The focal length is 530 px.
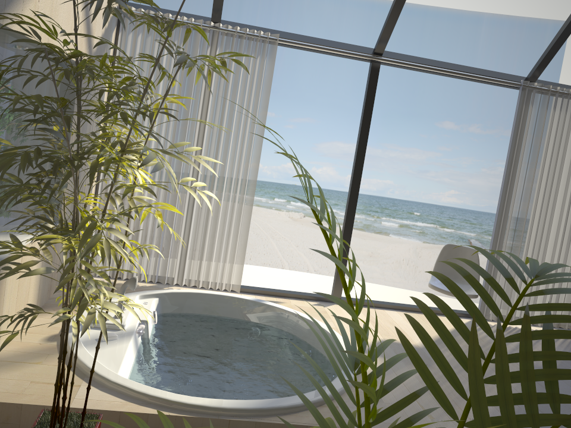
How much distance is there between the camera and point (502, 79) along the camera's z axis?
432 centimetres

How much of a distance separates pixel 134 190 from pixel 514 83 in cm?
364

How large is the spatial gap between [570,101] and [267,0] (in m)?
11.0

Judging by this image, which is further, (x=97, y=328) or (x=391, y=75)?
(x=391, y=75)

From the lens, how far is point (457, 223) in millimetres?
14645

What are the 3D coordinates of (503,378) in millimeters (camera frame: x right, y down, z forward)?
(297, 224, 734)

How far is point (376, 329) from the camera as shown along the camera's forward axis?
0.79 metres

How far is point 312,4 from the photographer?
14.0m

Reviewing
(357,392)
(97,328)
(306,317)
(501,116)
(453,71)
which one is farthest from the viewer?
(501,116)

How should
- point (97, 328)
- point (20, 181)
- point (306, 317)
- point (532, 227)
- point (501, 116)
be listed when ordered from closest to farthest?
point (20, 181) → point (97, 328) → point (306, 317) → point (532, 227) → point (501, 116)

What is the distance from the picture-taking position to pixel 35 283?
2896 millimetres

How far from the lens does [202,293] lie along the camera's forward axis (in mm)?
3718

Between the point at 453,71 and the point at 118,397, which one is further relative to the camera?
the point at 453,71

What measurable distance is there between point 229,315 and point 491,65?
12.8 metres

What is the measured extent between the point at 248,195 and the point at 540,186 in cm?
249

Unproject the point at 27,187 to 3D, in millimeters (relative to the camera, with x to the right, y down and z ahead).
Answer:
(-775, -80, 1572)

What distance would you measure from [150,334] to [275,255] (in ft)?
38.8

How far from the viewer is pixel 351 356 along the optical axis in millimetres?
982

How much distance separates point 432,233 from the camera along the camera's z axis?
14782mm

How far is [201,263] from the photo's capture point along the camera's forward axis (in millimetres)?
4192

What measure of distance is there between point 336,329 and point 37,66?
7.72 feet

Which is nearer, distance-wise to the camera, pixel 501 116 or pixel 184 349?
pixel 184 349

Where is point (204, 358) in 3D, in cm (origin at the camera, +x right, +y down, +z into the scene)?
(-45, 81, 301)
